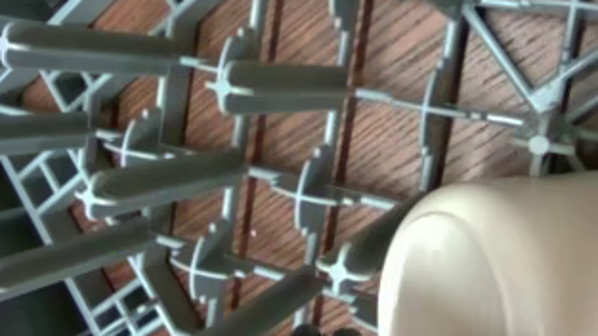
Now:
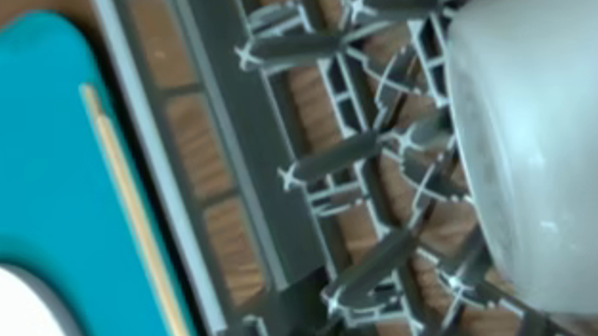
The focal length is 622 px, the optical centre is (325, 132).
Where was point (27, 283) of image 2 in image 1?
out of view
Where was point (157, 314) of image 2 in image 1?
out of view
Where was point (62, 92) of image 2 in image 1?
out of view
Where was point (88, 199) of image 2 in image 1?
out of view
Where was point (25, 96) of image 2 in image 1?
out of view
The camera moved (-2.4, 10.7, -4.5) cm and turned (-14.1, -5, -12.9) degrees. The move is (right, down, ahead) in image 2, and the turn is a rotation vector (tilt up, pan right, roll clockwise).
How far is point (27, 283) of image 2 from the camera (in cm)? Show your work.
Same point in image 1: out of view, so can't triangulate
Depth ≈ 48.1 cm
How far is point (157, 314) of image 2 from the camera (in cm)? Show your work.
Same point in image 1: out of view, so can't triangulate
Depth ≈ 42.9 cm
